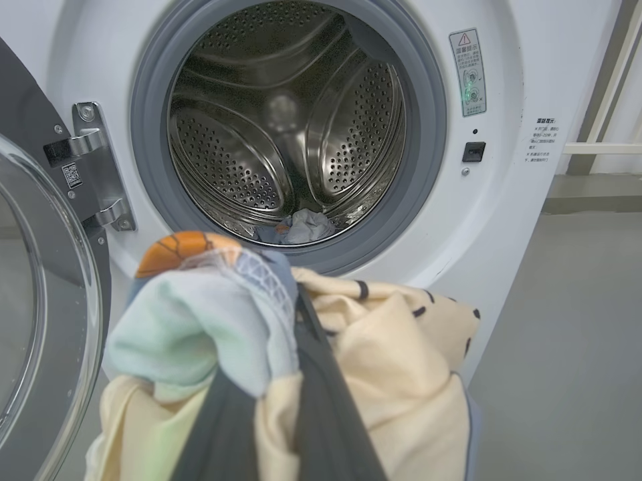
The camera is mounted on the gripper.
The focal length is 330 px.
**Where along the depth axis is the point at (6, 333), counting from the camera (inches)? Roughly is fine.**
8 inches

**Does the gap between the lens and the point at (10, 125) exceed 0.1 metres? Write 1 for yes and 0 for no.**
1

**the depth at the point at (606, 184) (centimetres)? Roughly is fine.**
126 centimetres

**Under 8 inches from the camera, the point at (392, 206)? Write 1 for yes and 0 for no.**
0

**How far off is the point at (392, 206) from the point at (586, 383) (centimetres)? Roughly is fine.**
55 centimetres

